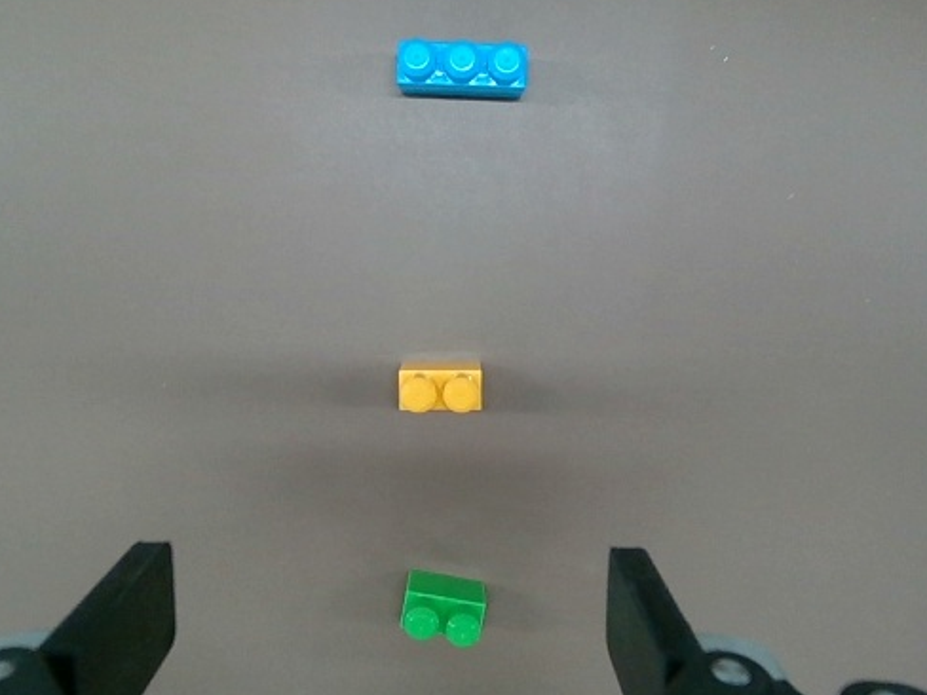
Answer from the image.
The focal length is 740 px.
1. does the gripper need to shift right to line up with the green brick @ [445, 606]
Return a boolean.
True
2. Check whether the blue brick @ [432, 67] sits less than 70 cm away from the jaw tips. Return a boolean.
True
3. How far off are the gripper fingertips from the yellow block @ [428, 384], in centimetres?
37.7 cm.
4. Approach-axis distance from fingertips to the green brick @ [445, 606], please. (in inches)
14.9 in.
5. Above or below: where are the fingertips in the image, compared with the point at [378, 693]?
Above.
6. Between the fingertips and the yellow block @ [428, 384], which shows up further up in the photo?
The yellow block @ [428, 384].
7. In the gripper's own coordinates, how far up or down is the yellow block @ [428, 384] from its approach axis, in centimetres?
4.5 cm down.
